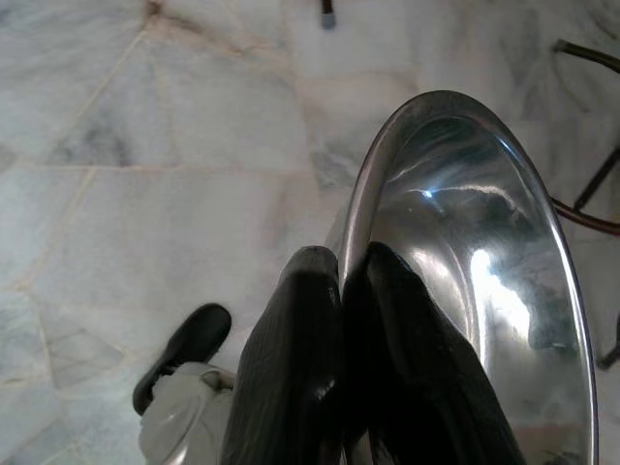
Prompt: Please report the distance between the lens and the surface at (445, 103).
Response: 5.2 inches.

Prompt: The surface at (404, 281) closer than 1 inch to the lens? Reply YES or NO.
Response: NO.

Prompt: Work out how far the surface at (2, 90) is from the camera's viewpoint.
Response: 22.4 inches.

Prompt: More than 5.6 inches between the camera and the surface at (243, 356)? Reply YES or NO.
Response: NO.

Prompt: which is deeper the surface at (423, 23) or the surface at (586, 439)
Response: The surface at (423, 23).

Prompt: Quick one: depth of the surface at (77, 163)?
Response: 23.6 inches.

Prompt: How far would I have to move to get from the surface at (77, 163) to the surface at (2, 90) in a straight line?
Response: 5.5 inches.

